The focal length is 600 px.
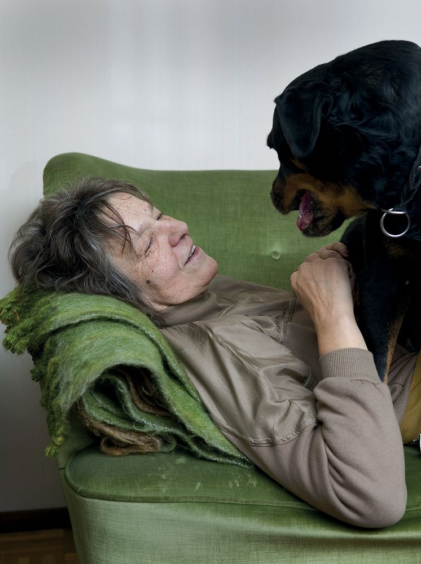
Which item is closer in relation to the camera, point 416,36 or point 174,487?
point 174,487

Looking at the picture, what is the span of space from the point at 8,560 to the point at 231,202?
1.39 m

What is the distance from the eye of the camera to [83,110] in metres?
2.18

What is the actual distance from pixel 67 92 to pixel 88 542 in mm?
1592

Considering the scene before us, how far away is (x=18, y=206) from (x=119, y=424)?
1266mm

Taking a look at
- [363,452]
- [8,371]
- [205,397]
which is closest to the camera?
[363,452]

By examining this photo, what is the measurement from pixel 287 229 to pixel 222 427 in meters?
0.96

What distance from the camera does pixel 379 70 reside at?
114 centimetres

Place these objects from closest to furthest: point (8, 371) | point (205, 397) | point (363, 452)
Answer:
point (363, 452), point (205, 397), point (8, 371)

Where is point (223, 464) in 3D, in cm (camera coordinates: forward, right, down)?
(119, 3, 36)

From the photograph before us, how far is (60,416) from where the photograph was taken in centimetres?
108

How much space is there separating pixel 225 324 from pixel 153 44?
53.6 inches

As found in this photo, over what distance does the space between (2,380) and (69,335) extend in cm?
117

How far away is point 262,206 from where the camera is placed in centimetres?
201

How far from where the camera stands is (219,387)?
46.2 inches

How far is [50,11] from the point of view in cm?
212

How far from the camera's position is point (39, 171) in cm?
217

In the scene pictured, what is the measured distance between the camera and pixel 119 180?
5.21ft

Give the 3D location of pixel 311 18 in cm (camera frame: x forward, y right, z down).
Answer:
(230, 39, -101)

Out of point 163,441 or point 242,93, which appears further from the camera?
point 242,93

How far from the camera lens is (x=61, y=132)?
85.4 inches

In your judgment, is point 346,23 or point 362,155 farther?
point 346,23

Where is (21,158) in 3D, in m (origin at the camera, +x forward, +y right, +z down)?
(2.15, -0.67, -0.44)
